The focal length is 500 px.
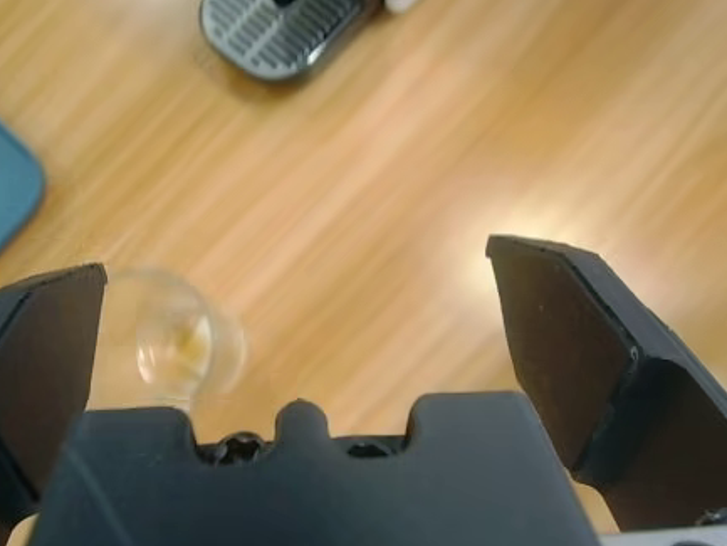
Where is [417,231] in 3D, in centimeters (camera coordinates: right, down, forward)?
(3.2, -2.5, 30.7)

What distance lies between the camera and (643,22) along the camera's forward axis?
333 mm

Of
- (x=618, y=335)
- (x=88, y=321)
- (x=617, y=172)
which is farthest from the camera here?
(x=617, y=172)

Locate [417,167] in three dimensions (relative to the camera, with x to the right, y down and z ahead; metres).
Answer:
(0.032, -0.065, 0.315)

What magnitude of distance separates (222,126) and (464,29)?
165 millimetres

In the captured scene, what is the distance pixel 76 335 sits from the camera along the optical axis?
10.1cm

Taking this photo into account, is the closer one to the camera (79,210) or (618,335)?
(618,335)

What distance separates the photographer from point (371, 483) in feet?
0.164

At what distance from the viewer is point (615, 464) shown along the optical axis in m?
0.089

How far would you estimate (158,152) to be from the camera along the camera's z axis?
314mm

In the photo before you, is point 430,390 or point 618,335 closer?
point 618,335

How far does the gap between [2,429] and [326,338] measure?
0.225 metres

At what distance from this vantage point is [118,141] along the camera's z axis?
315 millimetres

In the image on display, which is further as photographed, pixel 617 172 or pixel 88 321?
pixel 617 172

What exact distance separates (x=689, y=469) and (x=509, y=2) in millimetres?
329

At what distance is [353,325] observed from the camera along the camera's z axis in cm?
29.7

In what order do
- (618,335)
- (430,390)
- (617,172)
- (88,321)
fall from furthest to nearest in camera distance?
(617,172)
(430,390)
(88,321)
(618,335)

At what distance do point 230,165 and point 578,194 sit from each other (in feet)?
0.694

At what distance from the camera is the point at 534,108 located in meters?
0.323

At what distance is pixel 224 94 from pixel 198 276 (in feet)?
0.394

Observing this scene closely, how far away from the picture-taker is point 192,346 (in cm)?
29.3

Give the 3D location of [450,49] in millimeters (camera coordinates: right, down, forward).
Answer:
(54, -140, 329)
